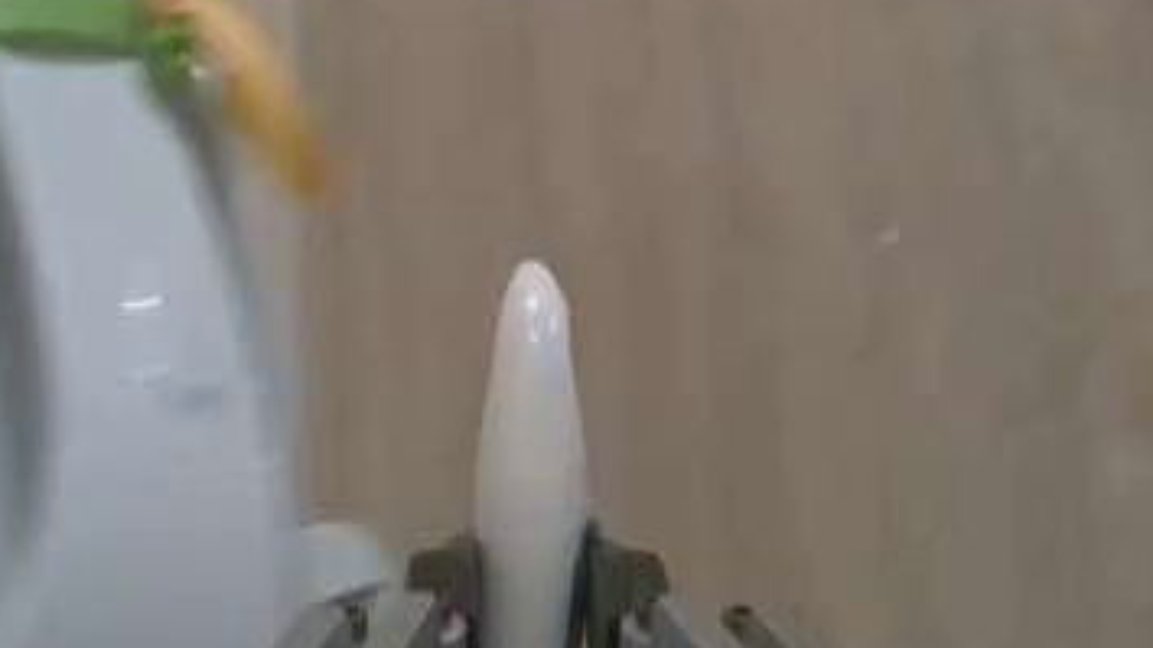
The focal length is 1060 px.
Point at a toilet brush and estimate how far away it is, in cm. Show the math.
Position in the image: (526, 437)
Endpoints: (477, 481), (587, 481)
Size in the image = 587 − 477 = 110 px
True size ≈ 2.2 cm
Depth = focal length × true size / size in the image = 1060 × 2.2 / 110 = 21.2 cm
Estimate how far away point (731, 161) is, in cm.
62.6
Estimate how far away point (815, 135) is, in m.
0.591
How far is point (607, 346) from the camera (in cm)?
66.9
